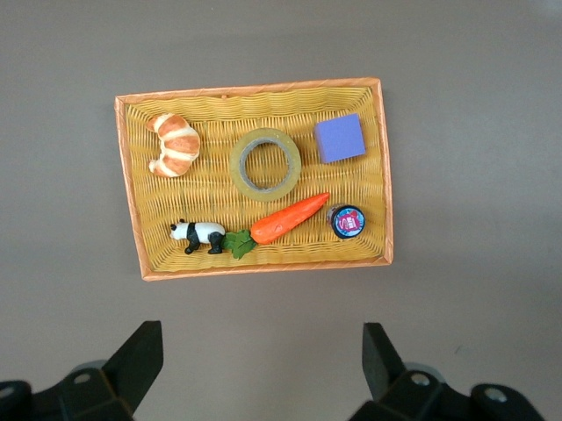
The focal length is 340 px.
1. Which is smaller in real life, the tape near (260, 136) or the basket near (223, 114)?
the tape
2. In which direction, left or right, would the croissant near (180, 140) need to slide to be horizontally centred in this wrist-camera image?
right
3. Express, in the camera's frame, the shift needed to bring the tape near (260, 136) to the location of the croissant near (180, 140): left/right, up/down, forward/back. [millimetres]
left: 121 millimetres, down: 6 millimetres, forward: 0 millimetres
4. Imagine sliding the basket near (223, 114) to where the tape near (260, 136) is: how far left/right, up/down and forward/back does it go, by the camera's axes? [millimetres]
right: 61 millimetres, down: 42 millimetres, back: 31 millimetres
